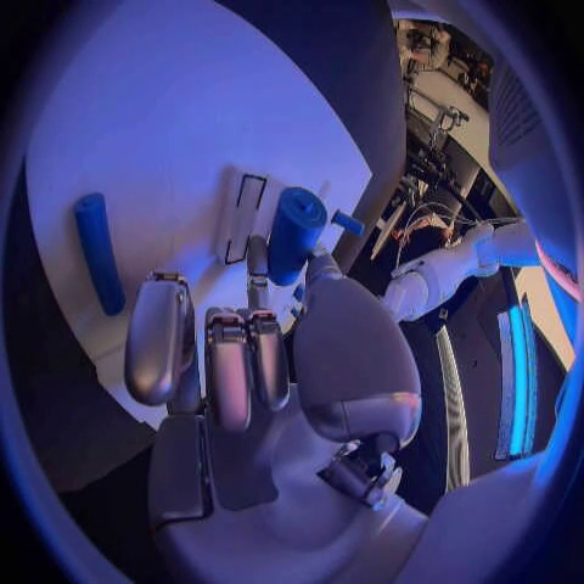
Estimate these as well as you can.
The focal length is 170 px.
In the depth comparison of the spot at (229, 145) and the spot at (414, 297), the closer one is the spot at (229, 145).
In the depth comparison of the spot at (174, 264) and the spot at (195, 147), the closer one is the spot at (195, 147).
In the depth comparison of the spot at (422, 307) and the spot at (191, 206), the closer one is the spot at (191, 206).
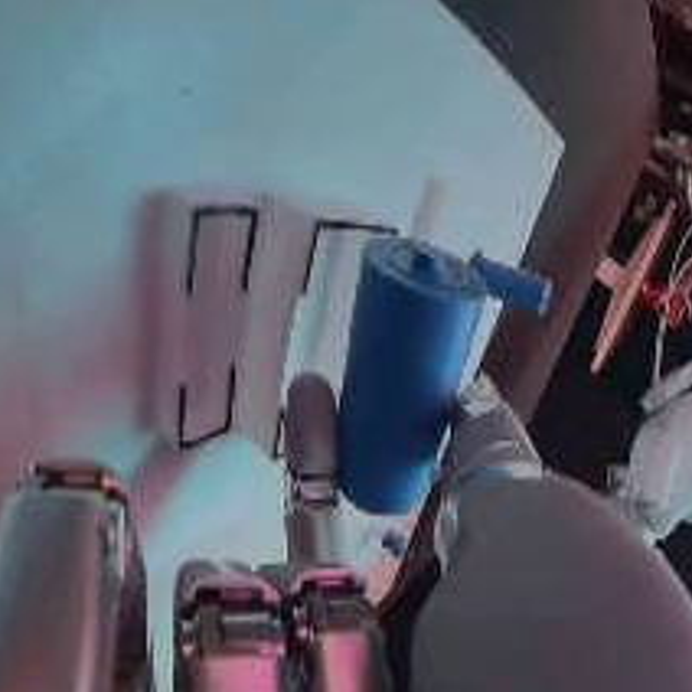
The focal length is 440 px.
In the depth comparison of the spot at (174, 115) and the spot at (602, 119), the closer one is the spot at (174, 115).
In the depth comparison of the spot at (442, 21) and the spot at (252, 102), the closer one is the spot at (252, 102).
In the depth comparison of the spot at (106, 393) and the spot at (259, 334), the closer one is the spot at (106, 393).
